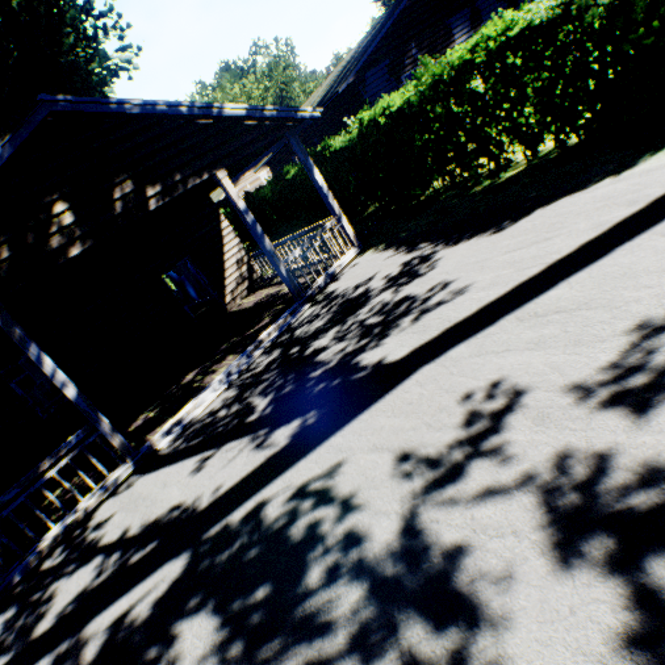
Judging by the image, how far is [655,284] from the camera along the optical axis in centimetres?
436

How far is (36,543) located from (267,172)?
4934cm

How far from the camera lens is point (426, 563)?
317 centimetres

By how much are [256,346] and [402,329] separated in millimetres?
3786

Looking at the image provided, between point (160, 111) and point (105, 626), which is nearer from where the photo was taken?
point (105, 626)

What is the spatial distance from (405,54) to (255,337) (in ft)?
55.2

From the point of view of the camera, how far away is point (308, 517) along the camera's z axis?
4185 mm

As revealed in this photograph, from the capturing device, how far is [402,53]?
19.2 m

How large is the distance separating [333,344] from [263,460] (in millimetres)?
2543

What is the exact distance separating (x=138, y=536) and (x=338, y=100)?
69.9 ft

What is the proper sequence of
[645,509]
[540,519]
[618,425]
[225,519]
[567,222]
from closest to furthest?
[645,509] → [540,519] → [618,425] → [225,519] → [567,222]

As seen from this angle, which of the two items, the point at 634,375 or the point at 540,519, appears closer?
the point at 540,519

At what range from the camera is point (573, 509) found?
2.96 m

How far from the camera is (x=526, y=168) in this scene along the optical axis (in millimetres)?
9744

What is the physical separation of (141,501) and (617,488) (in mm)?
6073

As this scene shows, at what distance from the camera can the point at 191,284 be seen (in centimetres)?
1892

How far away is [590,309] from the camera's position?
456cm

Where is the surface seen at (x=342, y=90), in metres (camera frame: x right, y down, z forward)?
(0.35, -10.60, 18.09)

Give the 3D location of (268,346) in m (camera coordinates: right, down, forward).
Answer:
(-1.44, 0.29, 9.15)

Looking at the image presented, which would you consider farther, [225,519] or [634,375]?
[225,519]

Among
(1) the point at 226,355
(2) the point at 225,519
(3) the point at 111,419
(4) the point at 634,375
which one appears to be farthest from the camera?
(3) the point at 111,419

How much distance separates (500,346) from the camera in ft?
15.9

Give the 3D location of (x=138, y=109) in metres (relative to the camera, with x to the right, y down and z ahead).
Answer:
(-3.57, -4.08, 7.33)
